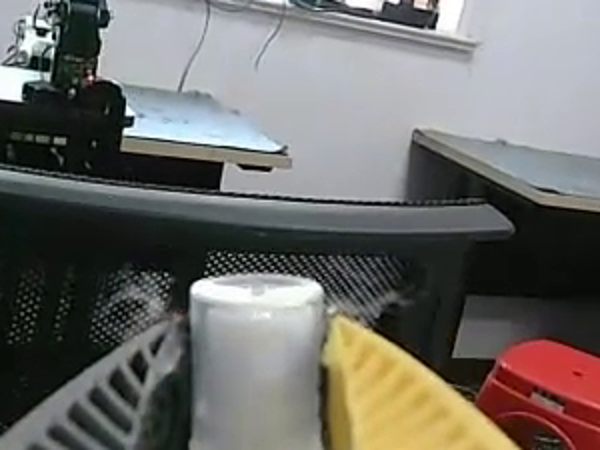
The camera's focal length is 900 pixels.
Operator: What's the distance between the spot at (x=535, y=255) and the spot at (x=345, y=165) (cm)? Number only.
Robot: 56.9
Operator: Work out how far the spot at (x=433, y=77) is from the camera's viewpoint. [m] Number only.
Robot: 2.518
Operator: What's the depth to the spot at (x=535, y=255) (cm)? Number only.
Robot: 246.6
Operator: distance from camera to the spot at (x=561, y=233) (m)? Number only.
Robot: 2.458
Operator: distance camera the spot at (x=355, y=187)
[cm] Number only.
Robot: 251.9
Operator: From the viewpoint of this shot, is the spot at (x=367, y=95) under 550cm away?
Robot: Yes.
